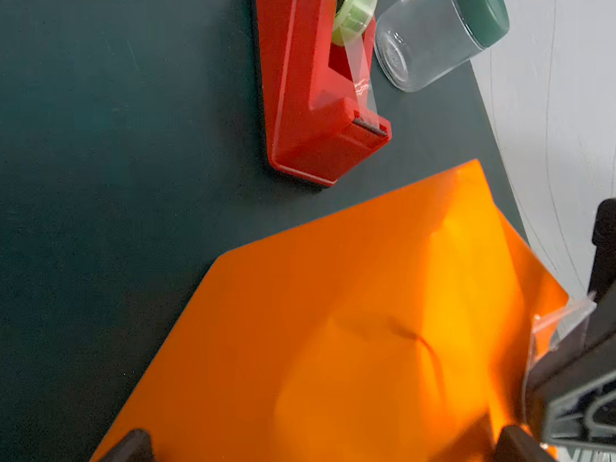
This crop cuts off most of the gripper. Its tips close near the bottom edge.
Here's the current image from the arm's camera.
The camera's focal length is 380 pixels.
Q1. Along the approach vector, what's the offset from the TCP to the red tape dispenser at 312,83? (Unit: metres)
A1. About 0.177 metres, forward only.

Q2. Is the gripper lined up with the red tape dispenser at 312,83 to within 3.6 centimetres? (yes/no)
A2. No.

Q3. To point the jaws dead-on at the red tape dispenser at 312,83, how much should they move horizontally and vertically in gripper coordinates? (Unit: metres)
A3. You'd move 0.002 metres to the left and 0.065 metres up.

